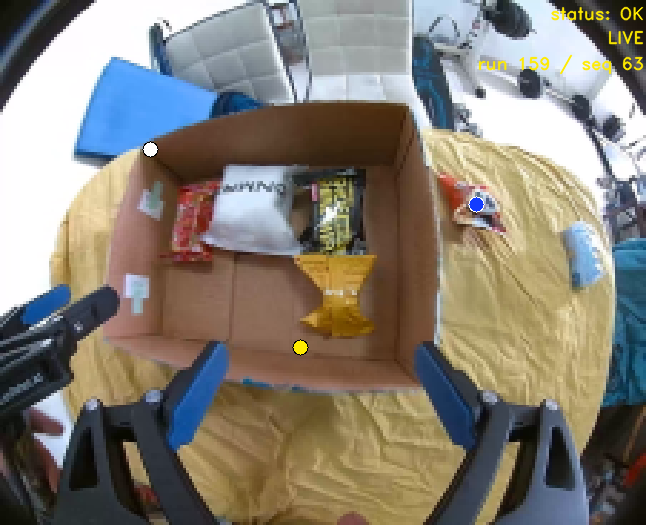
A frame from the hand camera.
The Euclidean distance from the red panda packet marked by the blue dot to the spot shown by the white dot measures 15.9 inches.
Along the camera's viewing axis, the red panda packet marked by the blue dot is 8.9 inches out.
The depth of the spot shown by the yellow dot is 10.7 inches.
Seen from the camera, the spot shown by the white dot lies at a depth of 9.5 inches.
